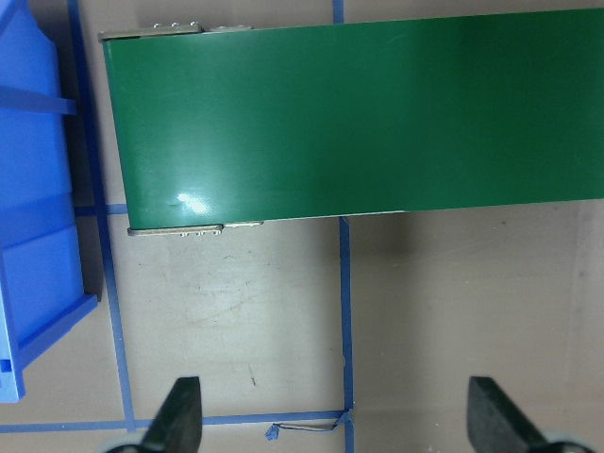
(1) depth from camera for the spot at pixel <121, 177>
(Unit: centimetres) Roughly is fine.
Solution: 43
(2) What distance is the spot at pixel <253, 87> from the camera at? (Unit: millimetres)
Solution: 346
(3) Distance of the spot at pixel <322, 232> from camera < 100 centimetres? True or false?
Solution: true
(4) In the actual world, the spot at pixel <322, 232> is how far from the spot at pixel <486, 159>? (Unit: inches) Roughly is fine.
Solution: 7
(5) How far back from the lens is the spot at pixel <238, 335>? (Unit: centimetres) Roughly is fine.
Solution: 46
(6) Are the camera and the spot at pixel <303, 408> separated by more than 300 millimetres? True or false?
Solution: true
